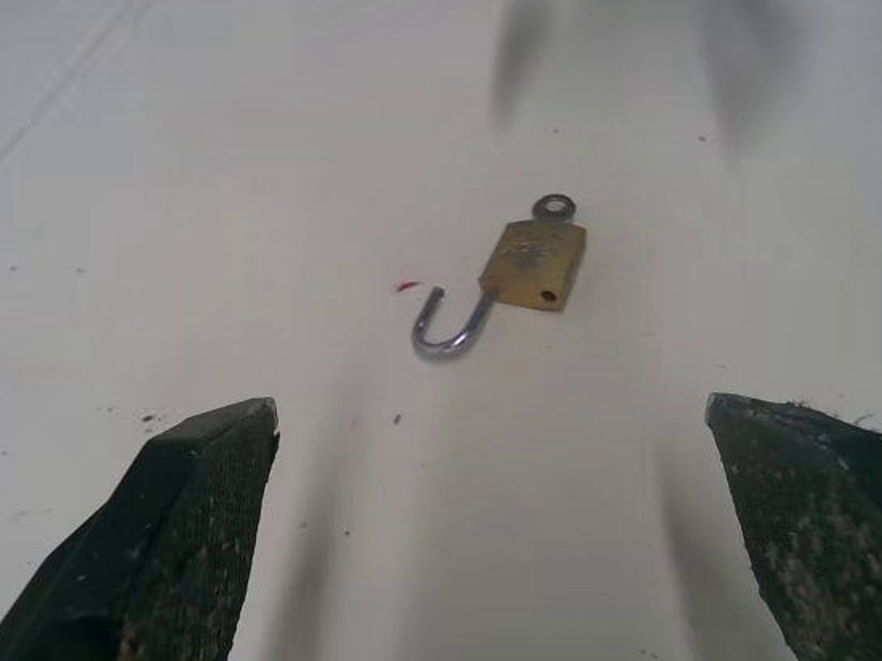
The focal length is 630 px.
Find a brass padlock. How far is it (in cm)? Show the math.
Location: (533, 261)
Opposite edges: (427, 358), (580, 228)
Size in pixels = sqrt((580 - 427)**2 + (358 - 228)**2) = 201 px
Real size ~ 5.5 cm
Distance = focal length * real size / size in pixels = 630 * 5.5 / 201 = 17.2 cm
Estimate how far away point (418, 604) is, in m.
0.130
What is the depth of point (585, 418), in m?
0.145
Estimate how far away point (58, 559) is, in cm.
6.1
